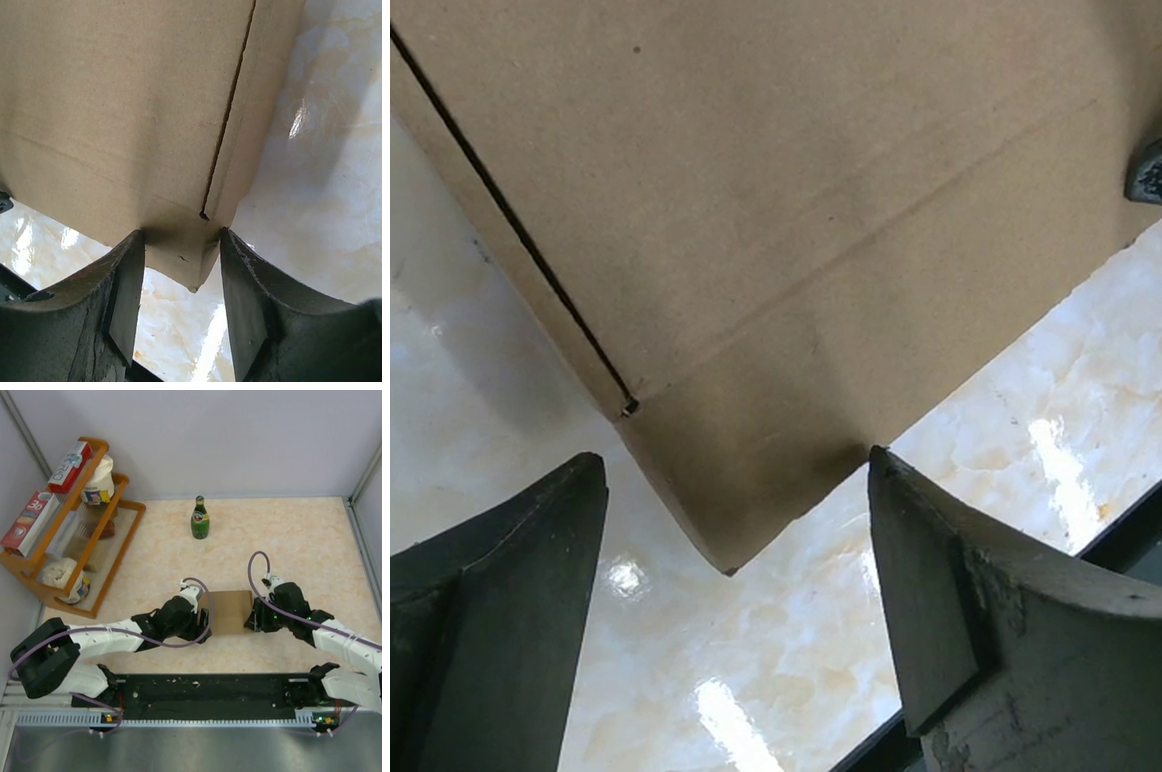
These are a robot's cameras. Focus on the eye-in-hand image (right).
the box at pixel x=819, y=210 offset from gripper (L/R) = right by 16 millimetres
gripper advance to level with the box at pixel x=819, y=210 = 24 millimetres
